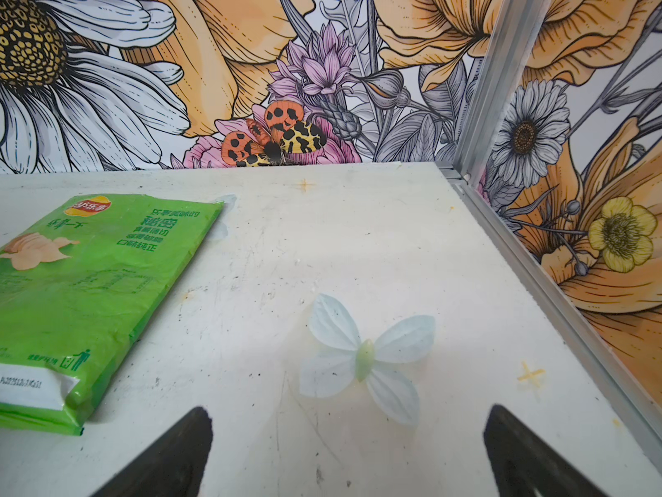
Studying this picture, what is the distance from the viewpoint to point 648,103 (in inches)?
9.01

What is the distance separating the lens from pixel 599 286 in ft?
0.886

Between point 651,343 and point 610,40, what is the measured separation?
0.264m

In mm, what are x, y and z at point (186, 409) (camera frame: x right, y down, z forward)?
(-93, 98, 182)

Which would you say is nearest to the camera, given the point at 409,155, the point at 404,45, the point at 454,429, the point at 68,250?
the point at 454,429

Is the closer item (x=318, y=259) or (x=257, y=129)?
(x=318, y=259)

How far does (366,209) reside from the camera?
33.7cm

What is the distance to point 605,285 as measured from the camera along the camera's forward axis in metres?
0.263

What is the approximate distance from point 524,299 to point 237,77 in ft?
1.314

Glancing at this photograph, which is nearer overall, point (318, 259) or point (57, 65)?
point (318, 259)

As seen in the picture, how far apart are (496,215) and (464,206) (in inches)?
3.95

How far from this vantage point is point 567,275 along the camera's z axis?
0.303 m

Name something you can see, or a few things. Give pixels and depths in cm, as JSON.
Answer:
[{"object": "green chips bag", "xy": [73, 292], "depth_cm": 22.3}]

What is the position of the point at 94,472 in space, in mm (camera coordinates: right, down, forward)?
(-134, 119, 159)

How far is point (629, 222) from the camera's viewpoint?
0.244 metres

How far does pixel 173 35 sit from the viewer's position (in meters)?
0.335

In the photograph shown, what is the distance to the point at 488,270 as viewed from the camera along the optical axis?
269 mm

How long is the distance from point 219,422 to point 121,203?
259 mm
